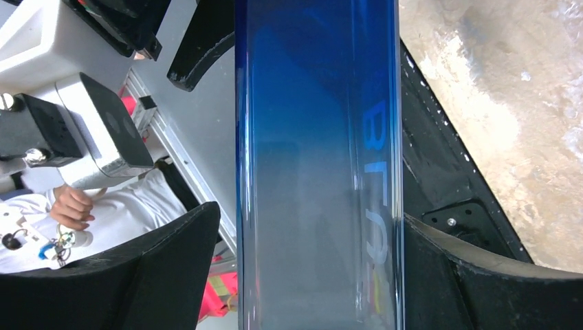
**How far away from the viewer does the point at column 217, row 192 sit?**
663 millimetres

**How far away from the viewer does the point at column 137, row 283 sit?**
78 millimetres

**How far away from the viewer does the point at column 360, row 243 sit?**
113 millimetres

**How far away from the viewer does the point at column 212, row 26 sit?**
155 millimetres

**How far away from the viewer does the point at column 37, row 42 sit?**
98 millimetres

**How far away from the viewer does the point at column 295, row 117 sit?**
111 millimetres

